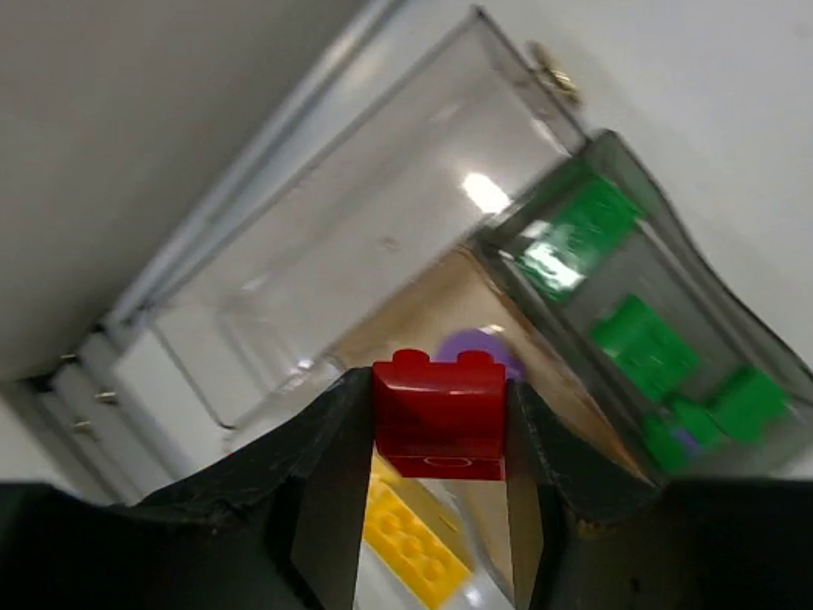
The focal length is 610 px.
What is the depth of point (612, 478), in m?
0.084
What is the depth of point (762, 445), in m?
0.271
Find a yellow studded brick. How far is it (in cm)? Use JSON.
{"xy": [414, 539], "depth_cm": 31.1}
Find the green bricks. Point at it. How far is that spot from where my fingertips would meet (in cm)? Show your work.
Where the fingertips would meet: at (438, 390), depth ~ 14.9 cm
Green bricks: at (649, 351), depth ~ 30.1 cm
Ahead = object depth - fingertip depth = 30.1 - 14.9 = 15.2 cm
Right of the fingertips ~ 9.8 cm
Down from the fingertips ~ -0.2 cm
Total distance = sqrt(ahead**2 + right**2 + down**2) = sqrt(15.2**2 + 9.8**2 + (-0.2)**2) = 18.1 cm
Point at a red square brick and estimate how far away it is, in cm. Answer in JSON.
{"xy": [441, 418], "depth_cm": 13.8}
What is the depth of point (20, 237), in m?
0.324
